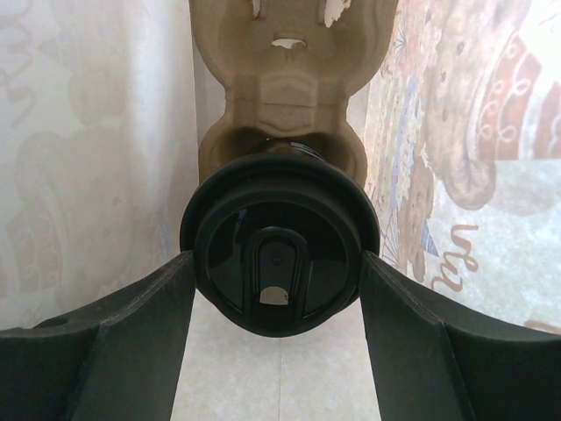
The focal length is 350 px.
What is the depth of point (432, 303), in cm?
9.0
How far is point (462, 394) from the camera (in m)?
0.06
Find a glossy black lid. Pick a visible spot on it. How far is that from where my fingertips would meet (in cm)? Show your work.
Where the fingertips would meet: at (277, 258), depth ~ 14.9 cm
Glossy black lid: at (277, 228), depth ~ 13.5 cm
Forward = object depth - fingertip depth = 13.5 - 14.9 = -1.4 cm
Right of the fingertips ~ 0.0 cm
Down from the fingertips ~ -1.4 cm
Distance = sqrt(forward**2 + right**2 + down**2) = sqrt((-1.4)**2 + 0.0**2 + (-1.4)**2) = 2.0 cm
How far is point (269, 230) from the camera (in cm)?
13.5
